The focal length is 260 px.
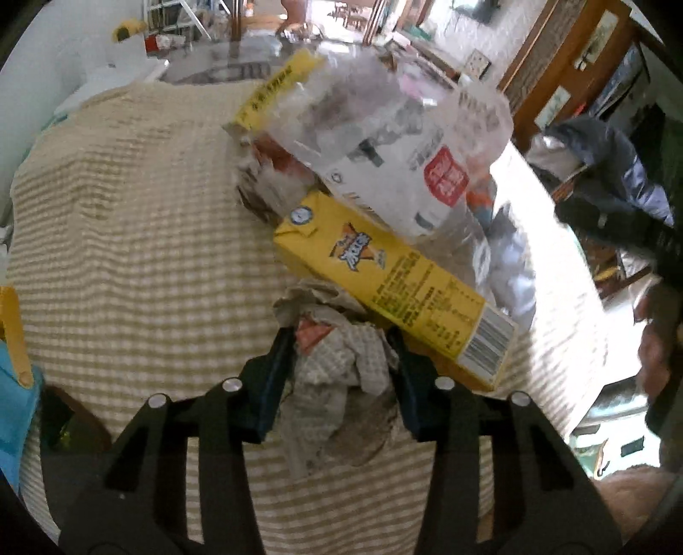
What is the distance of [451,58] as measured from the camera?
212.9 centimetres

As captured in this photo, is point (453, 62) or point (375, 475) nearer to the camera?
point (375, 475)

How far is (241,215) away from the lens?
18.9cm

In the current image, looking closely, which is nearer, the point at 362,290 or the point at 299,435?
the point at 299,435

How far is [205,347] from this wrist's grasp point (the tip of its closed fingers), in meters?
0.08

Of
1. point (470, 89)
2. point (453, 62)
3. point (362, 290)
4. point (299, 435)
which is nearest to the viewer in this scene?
point (299, 435)

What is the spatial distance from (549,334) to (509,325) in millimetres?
181

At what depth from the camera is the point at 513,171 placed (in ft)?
1.09

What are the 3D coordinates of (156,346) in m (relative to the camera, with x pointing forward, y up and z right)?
(0.132, -0.050, -0.117)

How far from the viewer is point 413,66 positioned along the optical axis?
1.563 feet

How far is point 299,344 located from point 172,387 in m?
0.10

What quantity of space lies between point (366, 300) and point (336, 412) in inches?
1.84

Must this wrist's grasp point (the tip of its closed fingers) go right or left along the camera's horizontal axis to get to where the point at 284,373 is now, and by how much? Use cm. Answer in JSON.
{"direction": "left", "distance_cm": 2.0}

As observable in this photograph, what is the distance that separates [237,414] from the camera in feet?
0.22

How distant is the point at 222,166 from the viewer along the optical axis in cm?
20.7

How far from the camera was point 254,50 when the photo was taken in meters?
0.36

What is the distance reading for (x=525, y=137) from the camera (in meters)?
1.74

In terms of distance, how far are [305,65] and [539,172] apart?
863 mm

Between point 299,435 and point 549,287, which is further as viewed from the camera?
point 549,287

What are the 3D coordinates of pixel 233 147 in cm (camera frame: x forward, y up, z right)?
(22.1, 11.7, -10.2)

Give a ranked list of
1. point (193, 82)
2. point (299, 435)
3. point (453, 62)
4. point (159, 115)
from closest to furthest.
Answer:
point (299, 435) → point (159, 115) → point (193, 82) → point (453, 62)

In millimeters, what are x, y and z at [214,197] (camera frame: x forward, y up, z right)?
(191, 57, -101)

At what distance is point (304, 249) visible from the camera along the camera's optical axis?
0.12 m

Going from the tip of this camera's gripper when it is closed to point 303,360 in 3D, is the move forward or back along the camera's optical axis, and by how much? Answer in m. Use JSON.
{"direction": "back", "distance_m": 0.037}

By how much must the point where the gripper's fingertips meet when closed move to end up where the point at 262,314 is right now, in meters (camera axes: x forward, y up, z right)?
(0.030, 0.006, -0.048)

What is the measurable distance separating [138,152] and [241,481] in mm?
287

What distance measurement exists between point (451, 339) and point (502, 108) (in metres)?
0.17
